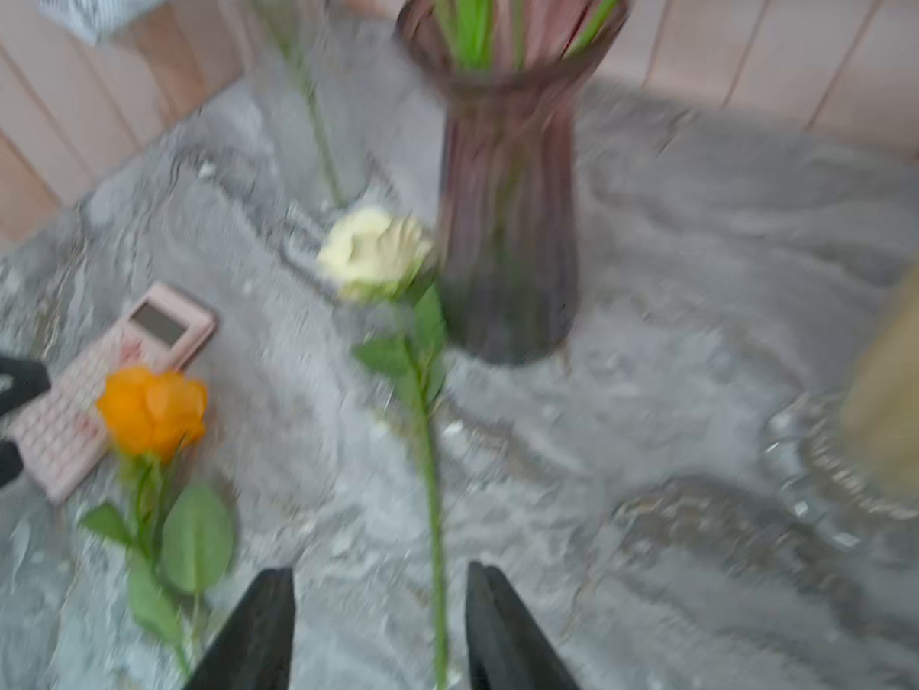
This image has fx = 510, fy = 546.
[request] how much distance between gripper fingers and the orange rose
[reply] Approximately 11.6 in.
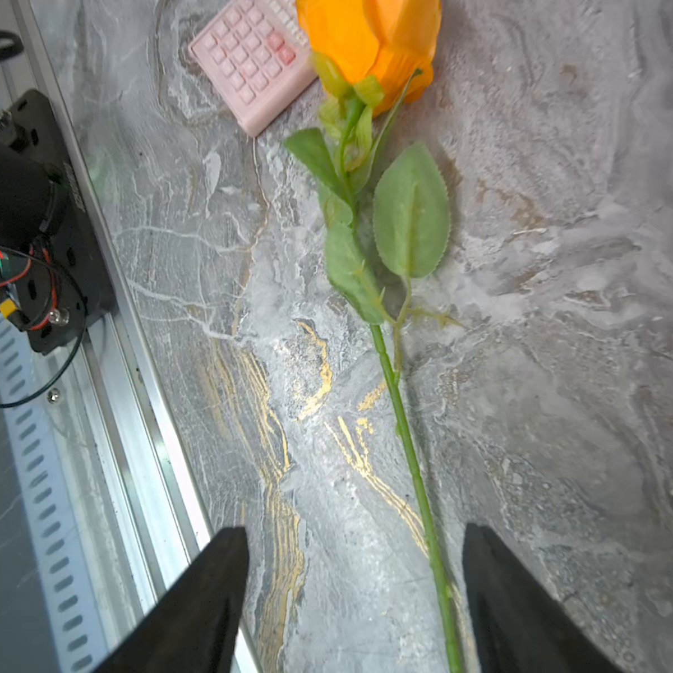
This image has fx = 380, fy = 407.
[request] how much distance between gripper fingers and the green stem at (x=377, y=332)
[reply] Approximately 4.0 in.
